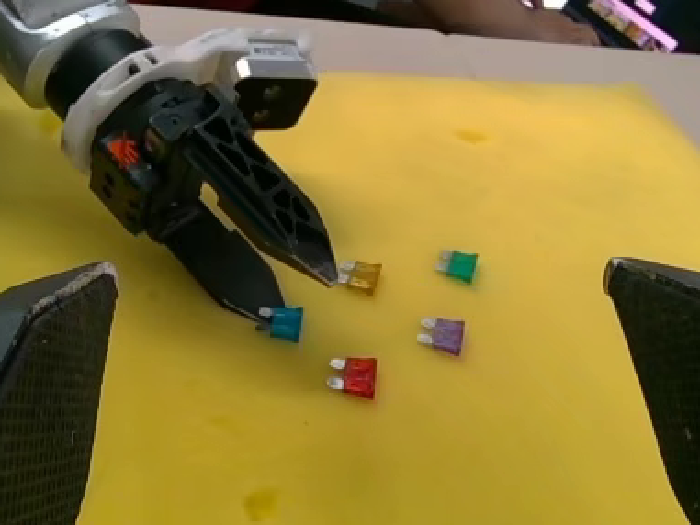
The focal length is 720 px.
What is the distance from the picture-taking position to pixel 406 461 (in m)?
0.265

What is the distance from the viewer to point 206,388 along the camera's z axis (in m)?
0.269

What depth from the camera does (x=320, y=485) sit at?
9.82 inches

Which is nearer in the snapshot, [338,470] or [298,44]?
[338,470]

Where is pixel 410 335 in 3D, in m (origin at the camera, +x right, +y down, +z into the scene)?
(0.026, 0.031, 0.311)

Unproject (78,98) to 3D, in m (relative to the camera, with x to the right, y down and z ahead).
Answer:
(-0.105, -0.063, 0.272)

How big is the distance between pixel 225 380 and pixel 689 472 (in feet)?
0.673

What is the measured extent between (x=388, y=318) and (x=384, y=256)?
0.040 meters

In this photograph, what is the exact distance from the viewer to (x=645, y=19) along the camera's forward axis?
4.023ft

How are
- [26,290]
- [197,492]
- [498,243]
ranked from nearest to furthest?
[26,290]
[197,492]
[498,243]

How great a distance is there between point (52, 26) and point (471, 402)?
0.732 ft

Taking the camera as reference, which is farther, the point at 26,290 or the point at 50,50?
the point at 50,50

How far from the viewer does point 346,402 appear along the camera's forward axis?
0.914 ft

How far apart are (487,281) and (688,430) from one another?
26.1 cm

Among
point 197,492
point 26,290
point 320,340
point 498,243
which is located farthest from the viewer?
point 498,243

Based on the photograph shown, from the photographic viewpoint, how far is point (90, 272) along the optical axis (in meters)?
0.094

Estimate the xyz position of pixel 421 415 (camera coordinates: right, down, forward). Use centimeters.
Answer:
(2.7, 5.9, 28.2)

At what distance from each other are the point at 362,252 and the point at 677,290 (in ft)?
0.847

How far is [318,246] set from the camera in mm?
266

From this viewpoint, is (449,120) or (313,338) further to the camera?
(449,120)

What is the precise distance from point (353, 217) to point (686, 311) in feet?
0.917

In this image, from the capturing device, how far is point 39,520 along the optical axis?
2.89 inches

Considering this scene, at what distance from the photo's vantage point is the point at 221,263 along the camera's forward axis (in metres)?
0.305
